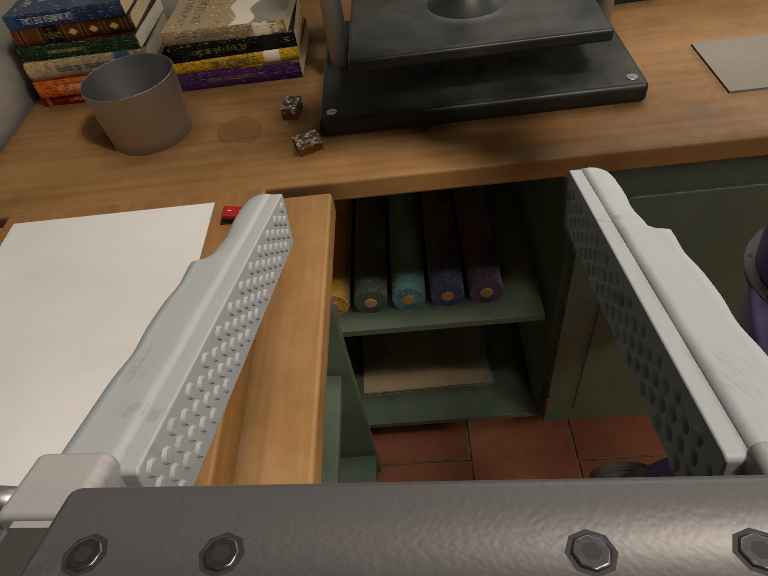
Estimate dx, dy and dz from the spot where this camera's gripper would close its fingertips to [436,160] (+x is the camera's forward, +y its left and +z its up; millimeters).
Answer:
(596, -59, 148)

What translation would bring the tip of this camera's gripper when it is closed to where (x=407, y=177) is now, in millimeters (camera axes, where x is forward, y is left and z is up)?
(589, -20, 124)

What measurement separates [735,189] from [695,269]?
83.1 centimetres

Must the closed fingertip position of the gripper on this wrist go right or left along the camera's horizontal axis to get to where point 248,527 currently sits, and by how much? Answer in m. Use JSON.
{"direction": "left", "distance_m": 0.026}

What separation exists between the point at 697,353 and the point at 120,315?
1.904 feet

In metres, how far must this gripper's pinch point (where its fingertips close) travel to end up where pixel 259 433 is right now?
0.413

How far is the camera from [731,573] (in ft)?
0.168

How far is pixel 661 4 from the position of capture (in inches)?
38.20

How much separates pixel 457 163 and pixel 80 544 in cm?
72.9

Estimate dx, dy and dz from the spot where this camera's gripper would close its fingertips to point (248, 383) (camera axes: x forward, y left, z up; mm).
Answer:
(391, 145, -117)

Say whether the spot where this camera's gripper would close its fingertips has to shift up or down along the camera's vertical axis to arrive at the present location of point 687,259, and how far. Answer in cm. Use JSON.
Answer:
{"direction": "down", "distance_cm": 1.8}

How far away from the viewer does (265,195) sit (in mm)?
164

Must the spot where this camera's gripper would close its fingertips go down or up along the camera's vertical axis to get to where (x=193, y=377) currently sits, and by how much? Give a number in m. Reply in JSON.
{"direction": "down", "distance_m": 0.040}

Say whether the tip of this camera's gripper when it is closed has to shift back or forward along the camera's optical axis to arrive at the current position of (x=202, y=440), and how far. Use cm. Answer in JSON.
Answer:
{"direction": "back", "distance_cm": 6.1}

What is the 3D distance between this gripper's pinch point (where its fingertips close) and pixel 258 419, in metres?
0.418

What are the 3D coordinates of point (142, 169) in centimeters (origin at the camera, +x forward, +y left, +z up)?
(83.1, 35.4, 17.4)

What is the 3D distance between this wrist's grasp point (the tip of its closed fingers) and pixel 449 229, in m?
1.025

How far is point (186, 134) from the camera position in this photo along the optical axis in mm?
875

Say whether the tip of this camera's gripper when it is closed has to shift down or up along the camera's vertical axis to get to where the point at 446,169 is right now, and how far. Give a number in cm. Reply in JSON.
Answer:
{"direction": "up", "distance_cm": 13.3}

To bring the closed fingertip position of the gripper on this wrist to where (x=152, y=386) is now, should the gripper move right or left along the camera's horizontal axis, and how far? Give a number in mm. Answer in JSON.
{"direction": "left", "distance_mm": 51}
